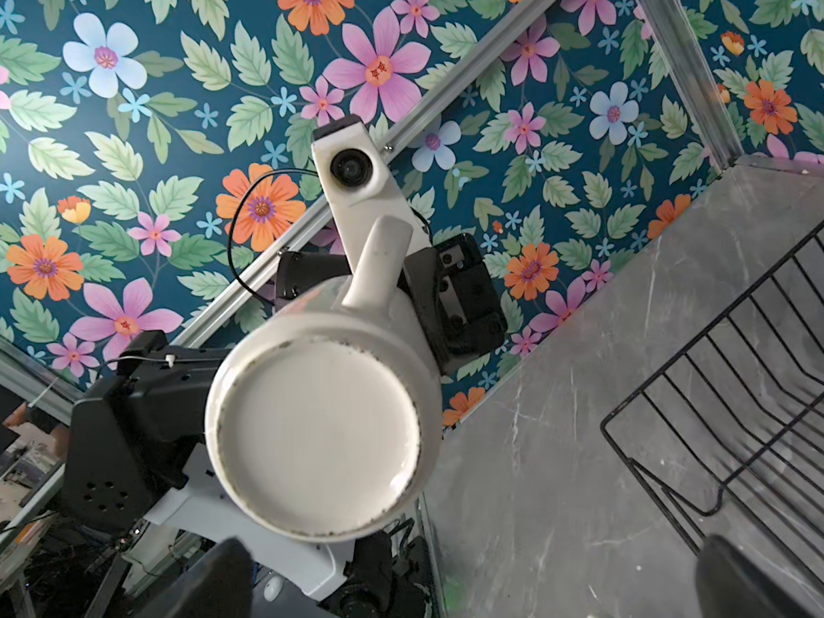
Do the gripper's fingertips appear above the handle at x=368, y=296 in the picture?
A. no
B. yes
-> A
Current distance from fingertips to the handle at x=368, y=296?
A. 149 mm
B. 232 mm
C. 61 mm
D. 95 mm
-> D
